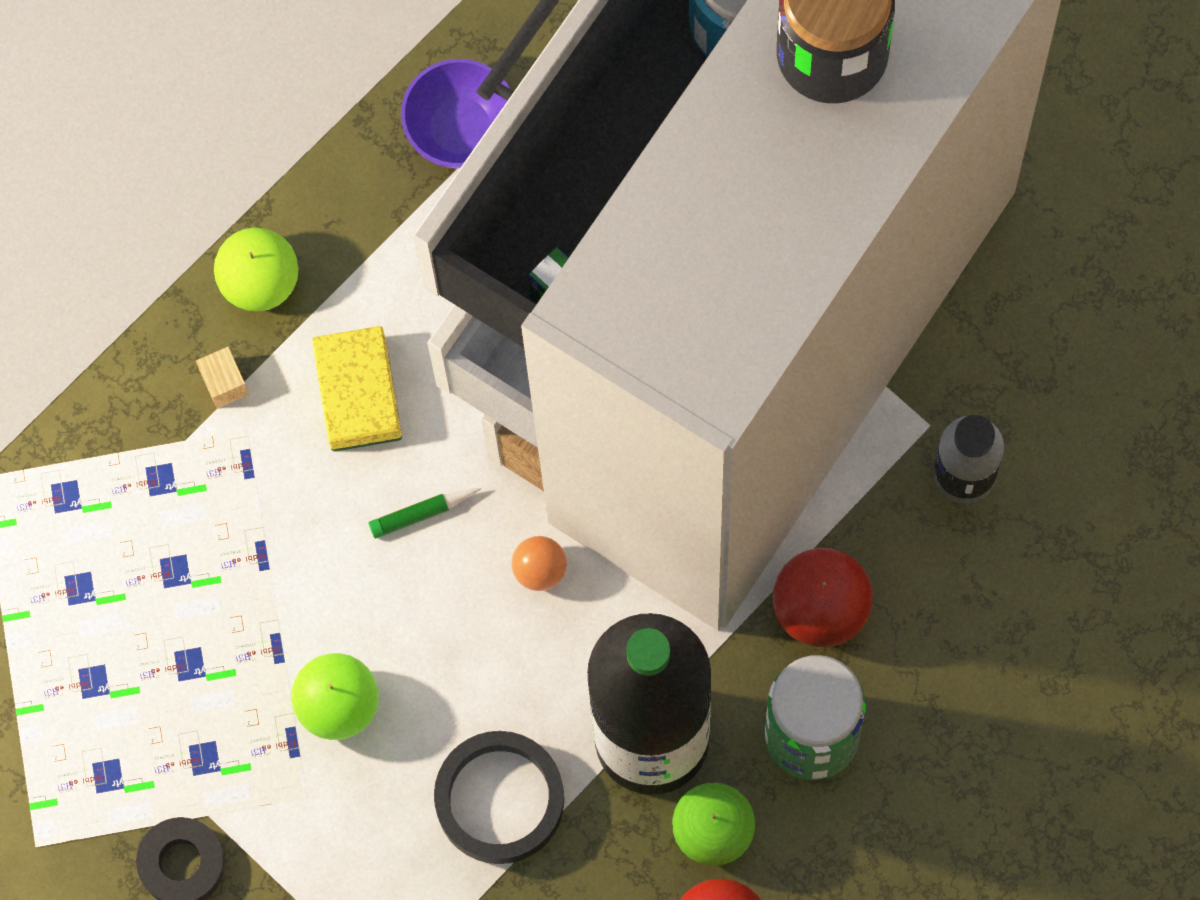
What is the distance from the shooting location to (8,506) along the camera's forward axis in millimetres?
3103

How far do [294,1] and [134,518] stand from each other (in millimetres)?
1178

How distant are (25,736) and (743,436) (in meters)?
0.751

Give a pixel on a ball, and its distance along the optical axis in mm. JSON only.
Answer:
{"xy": [539, 563], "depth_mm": 3038}

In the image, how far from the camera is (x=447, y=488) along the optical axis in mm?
3100

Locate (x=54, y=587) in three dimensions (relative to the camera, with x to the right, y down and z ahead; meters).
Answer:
(-0.423, 0.107, 3.085)

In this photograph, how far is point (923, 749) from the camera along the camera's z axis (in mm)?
3038

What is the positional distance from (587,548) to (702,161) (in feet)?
1.778

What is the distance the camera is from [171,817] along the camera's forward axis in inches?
119.48

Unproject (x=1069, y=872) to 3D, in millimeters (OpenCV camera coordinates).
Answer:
(356, 320, 3010)

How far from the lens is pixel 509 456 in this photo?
3.050 metres

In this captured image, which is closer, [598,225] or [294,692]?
[598,225]

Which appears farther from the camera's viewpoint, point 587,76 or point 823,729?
point 823,729

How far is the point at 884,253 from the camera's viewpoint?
268.6 cm

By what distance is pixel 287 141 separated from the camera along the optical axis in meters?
4.112

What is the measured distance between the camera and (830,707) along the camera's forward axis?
291.2 cm

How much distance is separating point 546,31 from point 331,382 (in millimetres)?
347

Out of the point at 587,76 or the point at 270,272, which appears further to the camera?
the point at 270,272
